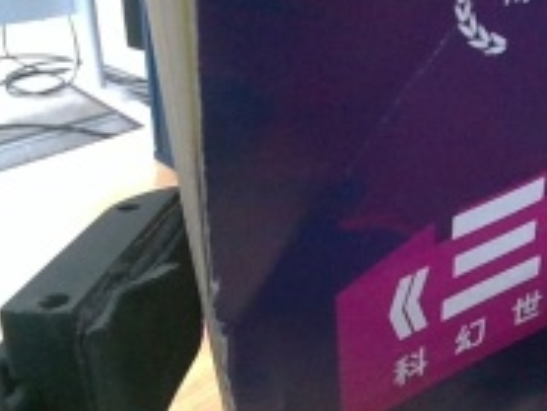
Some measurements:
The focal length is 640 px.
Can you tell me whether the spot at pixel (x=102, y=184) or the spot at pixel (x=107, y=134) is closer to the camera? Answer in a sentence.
The spot at pixel (x=102, y=184) sits closer.
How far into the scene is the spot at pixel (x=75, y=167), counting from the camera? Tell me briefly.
Depth: 47.6 centimeters.
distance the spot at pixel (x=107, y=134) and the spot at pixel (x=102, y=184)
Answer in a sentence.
It comes to 145.0 centimeters.
